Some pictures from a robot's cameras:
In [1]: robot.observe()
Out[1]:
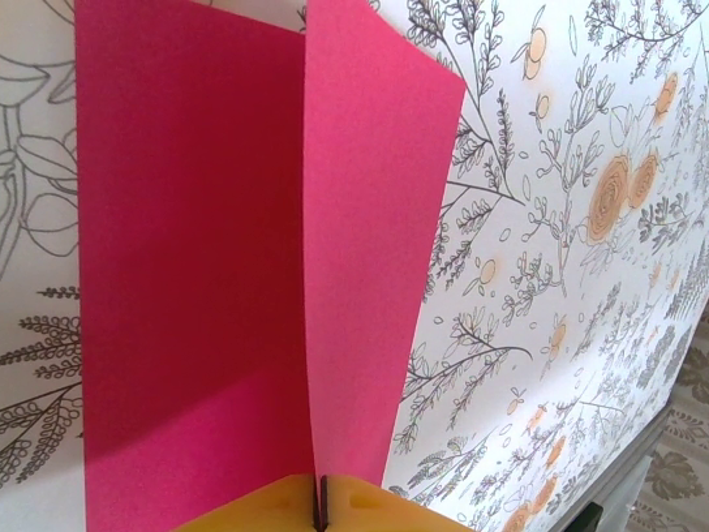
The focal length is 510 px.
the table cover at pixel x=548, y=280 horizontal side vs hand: right
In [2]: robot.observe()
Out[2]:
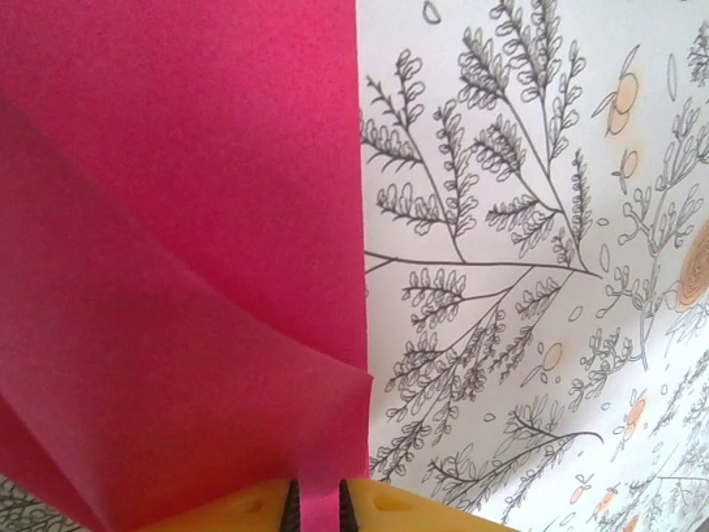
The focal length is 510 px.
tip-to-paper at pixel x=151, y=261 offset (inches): left 0.9, up 1.9, back 0.2
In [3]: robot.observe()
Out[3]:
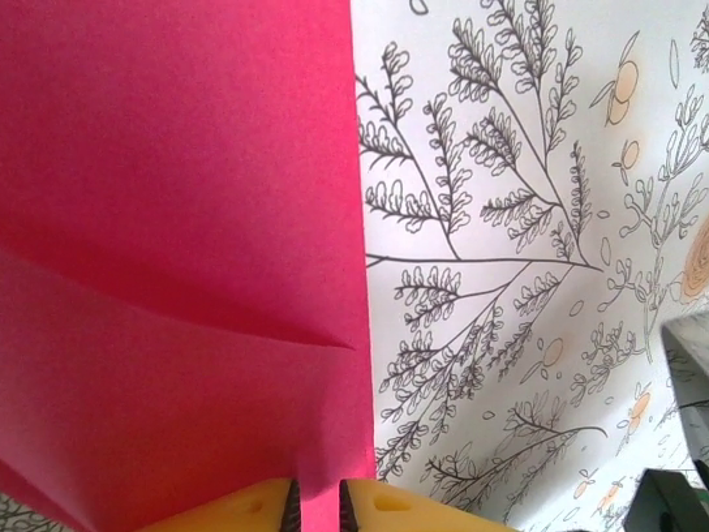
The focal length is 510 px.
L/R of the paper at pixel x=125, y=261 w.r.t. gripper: left
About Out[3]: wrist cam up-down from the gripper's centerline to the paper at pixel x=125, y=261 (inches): up 2.0
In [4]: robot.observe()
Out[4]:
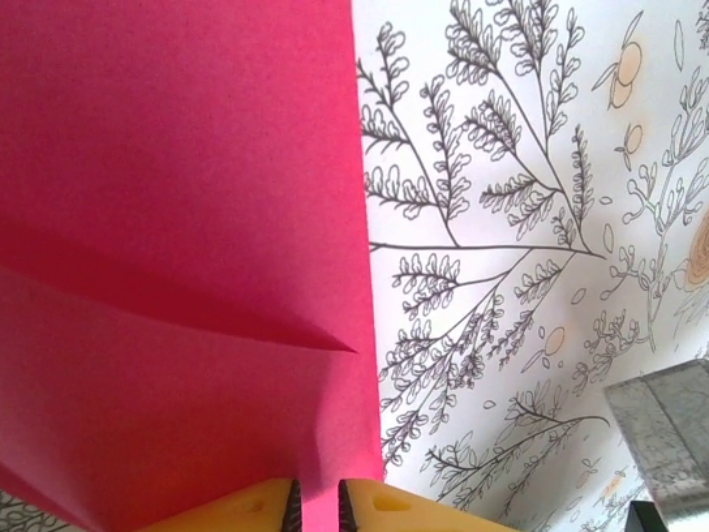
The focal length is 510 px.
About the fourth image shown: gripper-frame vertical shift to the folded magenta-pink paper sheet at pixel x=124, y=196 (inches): up 2.3
